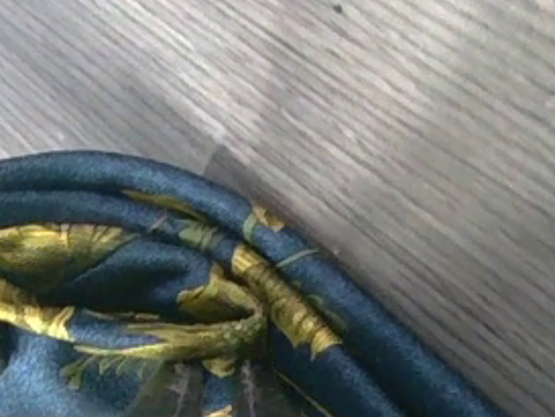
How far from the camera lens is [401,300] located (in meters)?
0.126

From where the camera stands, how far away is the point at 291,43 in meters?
0.120

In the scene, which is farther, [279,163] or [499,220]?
[279,163]

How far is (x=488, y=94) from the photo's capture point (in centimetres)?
10.2

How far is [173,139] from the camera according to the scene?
14.8 centimetres

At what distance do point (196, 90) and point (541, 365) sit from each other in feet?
0.216

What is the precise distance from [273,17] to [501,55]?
0.035m

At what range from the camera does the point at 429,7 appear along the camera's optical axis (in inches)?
4.03

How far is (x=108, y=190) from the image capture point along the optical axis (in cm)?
14.3

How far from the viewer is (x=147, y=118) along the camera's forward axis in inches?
5.99

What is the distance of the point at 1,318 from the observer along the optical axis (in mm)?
131

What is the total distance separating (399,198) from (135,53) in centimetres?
5.5

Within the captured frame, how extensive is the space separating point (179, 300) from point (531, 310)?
53 millimetres

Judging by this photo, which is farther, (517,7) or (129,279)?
(129,279)

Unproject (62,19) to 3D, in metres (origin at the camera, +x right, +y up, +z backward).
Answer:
(-0.039, 0.034, -0.158)

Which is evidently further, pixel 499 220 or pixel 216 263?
pixel 216 263

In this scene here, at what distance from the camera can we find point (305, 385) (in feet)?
0.427

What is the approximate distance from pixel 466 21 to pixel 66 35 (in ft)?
0.277

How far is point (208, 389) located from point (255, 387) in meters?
0.017

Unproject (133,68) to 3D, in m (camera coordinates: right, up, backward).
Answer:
(-0.024, 0.023, -0.148)

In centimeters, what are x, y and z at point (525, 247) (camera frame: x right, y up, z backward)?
(2.9, -0.5, -10.6)
